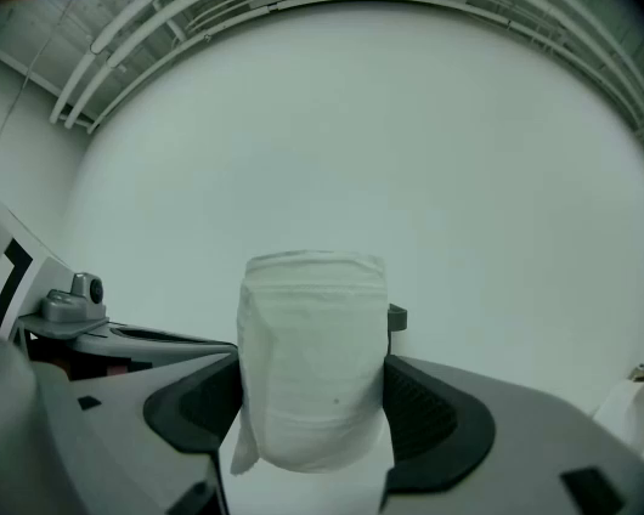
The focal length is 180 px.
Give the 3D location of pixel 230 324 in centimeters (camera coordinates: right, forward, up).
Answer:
(-17.3, 31.0, -12.8)

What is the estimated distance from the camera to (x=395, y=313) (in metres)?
0.187

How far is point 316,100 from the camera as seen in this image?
37.6cm

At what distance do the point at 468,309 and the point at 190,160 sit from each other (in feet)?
2.346

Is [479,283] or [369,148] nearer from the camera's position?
[479,283]

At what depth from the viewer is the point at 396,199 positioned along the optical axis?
30.7 centimetres

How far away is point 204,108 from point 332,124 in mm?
463

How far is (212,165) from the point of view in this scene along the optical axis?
385 millimetres

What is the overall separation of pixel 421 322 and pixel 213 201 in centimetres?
47.4

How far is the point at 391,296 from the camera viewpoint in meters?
0.280

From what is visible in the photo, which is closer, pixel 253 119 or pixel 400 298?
pixel 400 298

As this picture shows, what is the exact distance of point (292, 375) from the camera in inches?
2.33

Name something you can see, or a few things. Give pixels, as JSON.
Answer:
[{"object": "white toilet paper roll", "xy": [312, 364]}]

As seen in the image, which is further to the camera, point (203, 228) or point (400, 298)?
point (203, 228)

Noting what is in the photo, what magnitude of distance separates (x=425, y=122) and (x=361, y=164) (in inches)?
7.75

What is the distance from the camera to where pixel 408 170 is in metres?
0.313

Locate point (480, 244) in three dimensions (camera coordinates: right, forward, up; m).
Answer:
(0.281, 0.271, 0.025)

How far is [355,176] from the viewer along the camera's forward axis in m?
0.325
